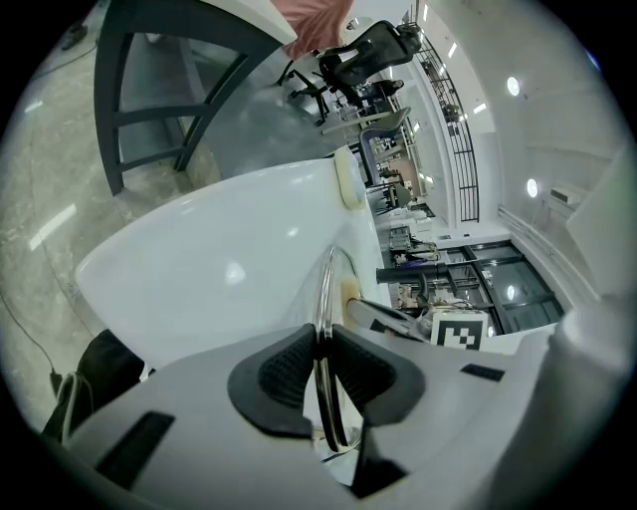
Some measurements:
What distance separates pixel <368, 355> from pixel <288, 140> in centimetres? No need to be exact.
119
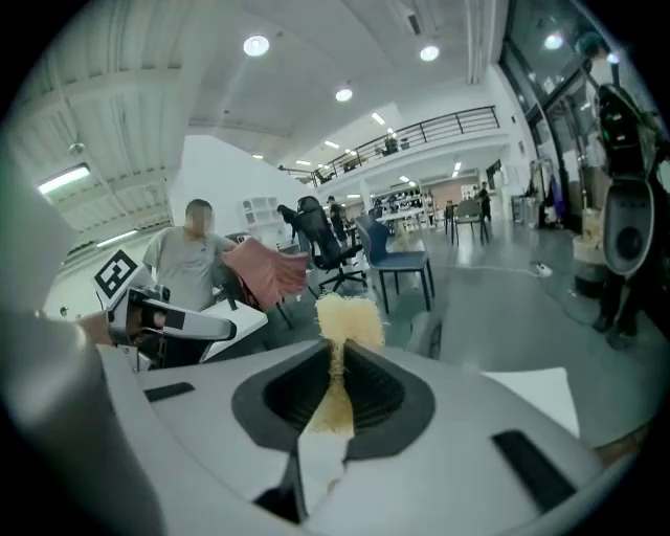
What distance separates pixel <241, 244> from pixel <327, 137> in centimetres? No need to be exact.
586
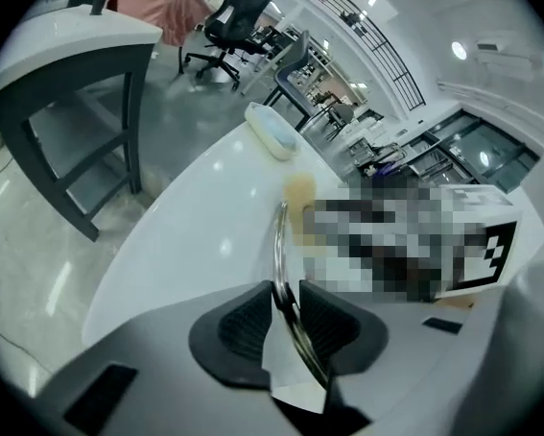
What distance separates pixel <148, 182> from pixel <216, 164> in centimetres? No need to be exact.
55
